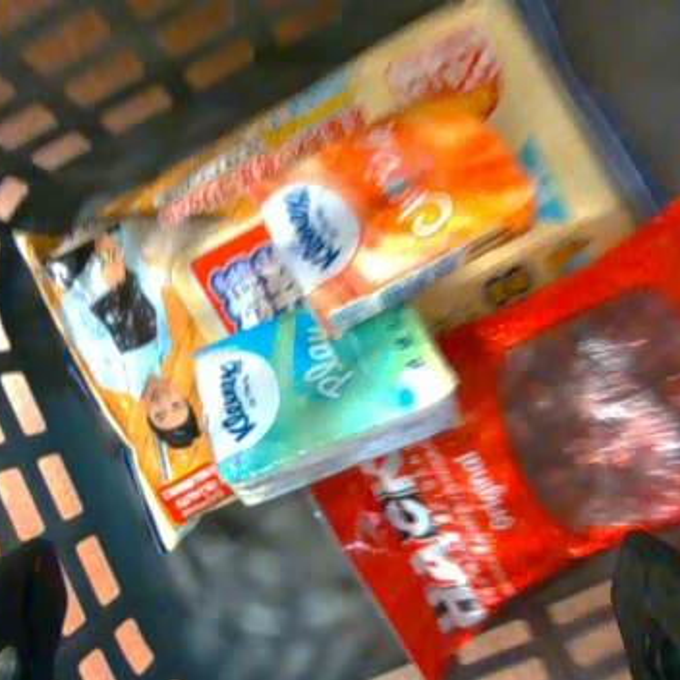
> Given that the green packet won't move, must the red pack go left or right to reach it?
[A] left
[B] right
A
> Is the green packet wider than 1.1 inches across?
[A] No
[B] Yes
B
